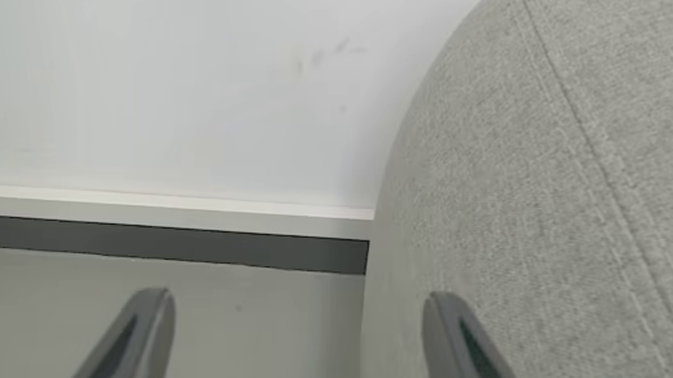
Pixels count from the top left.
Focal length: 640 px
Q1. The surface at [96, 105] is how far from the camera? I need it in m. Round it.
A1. roughly 0.49 metres

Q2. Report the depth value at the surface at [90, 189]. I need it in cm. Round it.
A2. roughly 54 centimetres

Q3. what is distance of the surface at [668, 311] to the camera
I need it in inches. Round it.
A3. roughly 5 inches

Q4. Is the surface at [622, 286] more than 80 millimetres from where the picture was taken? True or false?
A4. true

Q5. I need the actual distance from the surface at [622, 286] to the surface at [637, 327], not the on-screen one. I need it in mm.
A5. roughly 11 millimetres

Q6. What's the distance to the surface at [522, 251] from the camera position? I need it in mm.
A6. roughly 158 millimetres

